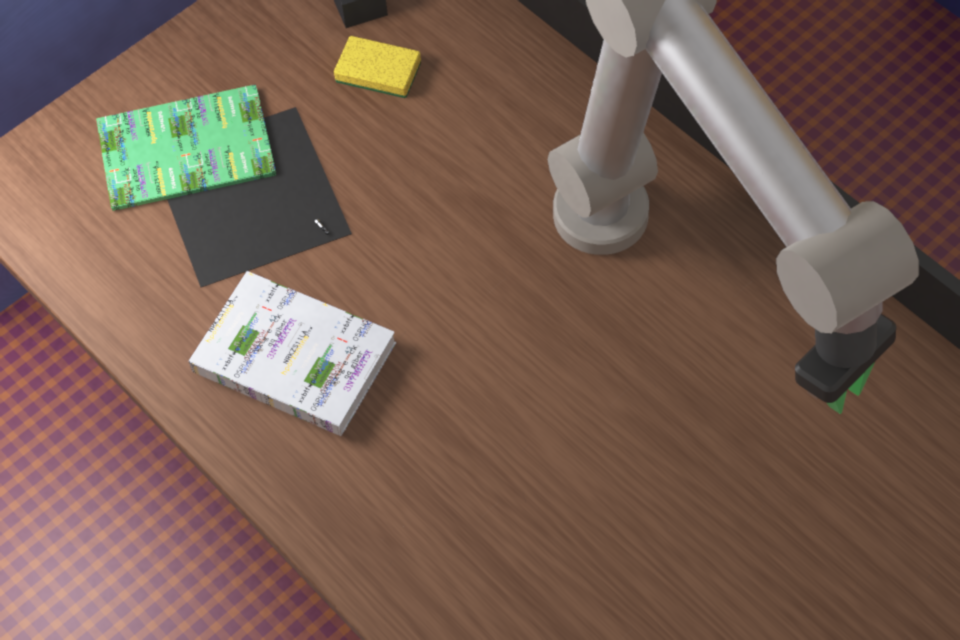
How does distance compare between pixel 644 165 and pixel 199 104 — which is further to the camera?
pixel 199 104

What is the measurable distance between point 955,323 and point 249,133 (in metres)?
1.059

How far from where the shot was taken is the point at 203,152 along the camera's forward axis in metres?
2.664

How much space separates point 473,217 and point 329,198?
0.215 meters

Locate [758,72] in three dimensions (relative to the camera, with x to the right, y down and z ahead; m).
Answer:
(0.541, -0.481, 3.479)

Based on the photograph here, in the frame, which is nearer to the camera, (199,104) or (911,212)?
(199,104)

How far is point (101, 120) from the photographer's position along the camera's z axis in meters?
2.702

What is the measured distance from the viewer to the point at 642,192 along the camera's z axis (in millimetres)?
2568

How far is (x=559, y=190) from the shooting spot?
99.05 inches

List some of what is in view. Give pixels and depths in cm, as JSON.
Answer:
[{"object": "sponge", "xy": [377, 67], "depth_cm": 271.4}]

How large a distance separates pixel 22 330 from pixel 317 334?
97.9 centimetres

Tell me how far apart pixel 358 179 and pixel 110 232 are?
0.369 metres

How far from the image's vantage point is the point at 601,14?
2.081 m

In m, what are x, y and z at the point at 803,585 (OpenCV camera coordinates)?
(0.414, 0.340, 2.292)

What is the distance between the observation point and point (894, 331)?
2.088m

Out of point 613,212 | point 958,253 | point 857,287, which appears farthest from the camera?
point 958,253

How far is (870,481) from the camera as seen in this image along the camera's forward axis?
93.01 inches

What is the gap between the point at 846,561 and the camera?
230.6 cm
